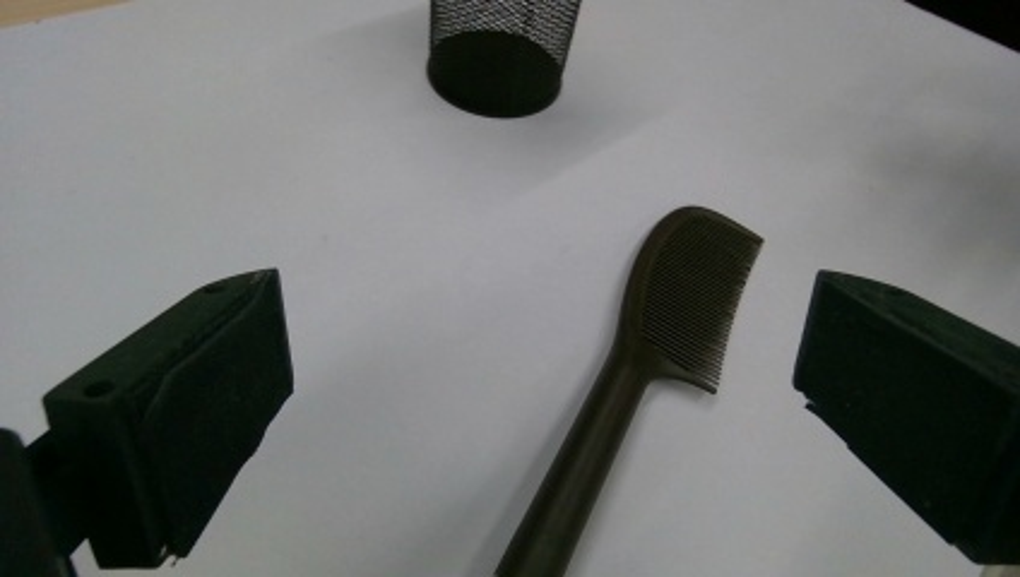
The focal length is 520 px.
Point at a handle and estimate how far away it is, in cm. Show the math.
Position in the image: (571, 477)
Opposite edges: (554, 460), (602, 483)
Apparent size = √((602 − 554)² + (483 − 460)²) = 53 px
True size ≈ 1.8 cm
Distance = focal length × true size / apparent size = 520 × 1.8 / 53 = 17.7 cm
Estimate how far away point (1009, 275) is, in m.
0.285
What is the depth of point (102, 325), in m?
0.198
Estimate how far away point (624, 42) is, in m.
0.366
